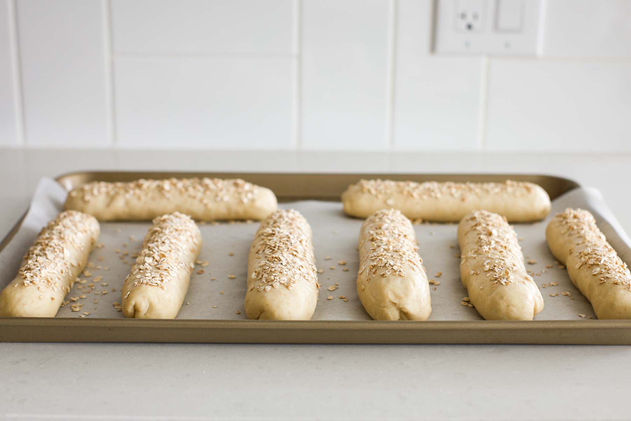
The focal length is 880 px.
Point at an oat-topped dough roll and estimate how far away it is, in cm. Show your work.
Position in the image: (173, 199)
Edge pixels: (66, 201), (276, 199)
Size in the image = √((276 − 66)² + (201 − 199)²) = 210 px
True size ≈ 18.5 cm
Depth = focal length × true size / size in the image = 880 × 18.5 / 210 = 77.5 cm
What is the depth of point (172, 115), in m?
0.964
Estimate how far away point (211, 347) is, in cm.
59.5
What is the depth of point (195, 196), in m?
0.779
